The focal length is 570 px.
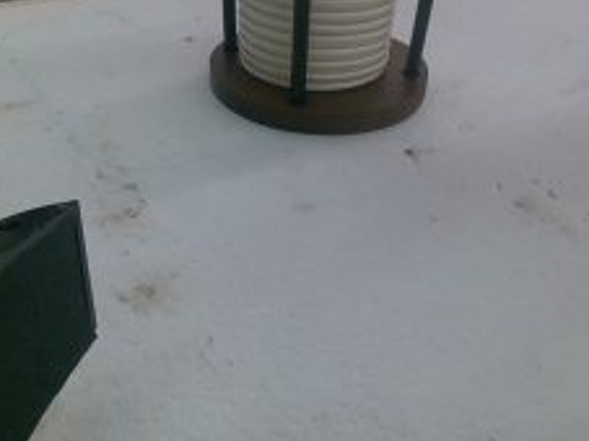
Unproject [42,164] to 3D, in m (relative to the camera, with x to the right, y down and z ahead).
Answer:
(-0.097, -0.021, 0.218)

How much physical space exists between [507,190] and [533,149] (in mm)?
40

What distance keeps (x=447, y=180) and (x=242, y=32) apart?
0.116m

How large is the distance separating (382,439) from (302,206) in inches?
3.65

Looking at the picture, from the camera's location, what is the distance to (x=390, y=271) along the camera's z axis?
18.2 cm

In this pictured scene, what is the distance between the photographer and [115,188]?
0.209m

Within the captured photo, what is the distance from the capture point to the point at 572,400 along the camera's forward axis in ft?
0.484

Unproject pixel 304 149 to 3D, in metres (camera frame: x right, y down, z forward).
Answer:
(0.004, -0.030, 0.237)

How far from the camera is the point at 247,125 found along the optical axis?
0.250 m

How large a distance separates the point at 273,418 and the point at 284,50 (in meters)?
0.162

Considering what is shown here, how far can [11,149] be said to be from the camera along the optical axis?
0.226 metres

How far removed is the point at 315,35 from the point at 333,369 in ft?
0.478

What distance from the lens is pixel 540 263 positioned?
0.189 m

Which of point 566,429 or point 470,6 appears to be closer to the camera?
point 566,429

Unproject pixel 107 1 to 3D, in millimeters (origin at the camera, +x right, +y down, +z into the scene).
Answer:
(-121, -142, 365)

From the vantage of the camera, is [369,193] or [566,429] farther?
[369,193]

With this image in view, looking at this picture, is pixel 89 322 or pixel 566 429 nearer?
pixel 89 322

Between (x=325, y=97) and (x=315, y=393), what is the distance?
14.4 cm

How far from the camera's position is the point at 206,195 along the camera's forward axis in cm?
20.8

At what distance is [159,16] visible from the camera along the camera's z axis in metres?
0.349

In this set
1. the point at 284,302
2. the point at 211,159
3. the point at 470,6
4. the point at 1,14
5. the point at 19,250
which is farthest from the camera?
the point at 470,6

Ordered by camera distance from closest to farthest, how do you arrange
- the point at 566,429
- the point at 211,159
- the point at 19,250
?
the point at 19,250 < the point at 566,429 < the point at 211,159

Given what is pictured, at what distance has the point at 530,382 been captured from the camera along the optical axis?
152 millimetres
